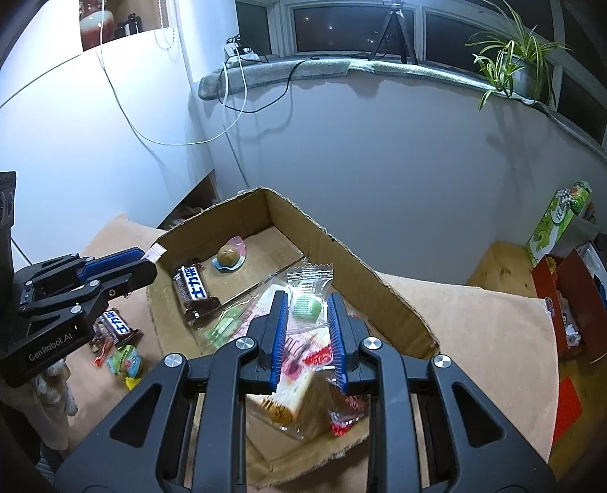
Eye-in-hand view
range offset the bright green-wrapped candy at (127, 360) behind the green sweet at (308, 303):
0.057 meters
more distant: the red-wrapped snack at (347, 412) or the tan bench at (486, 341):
the tan bench
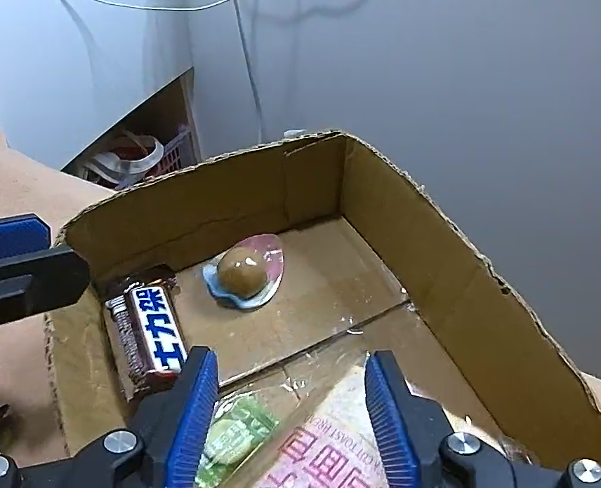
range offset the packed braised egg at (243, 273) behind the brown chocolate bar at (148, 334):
0.033 meters
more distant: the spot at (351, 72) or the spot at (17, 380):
the spot at (351, 72)
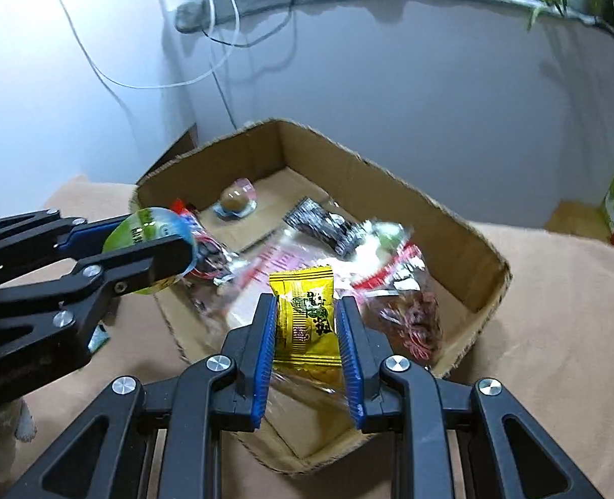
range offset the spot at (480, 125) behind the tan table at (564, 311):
0.341 meters
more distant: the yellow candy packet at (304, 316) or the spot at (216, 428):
the yellow candy packet at (304, 316)
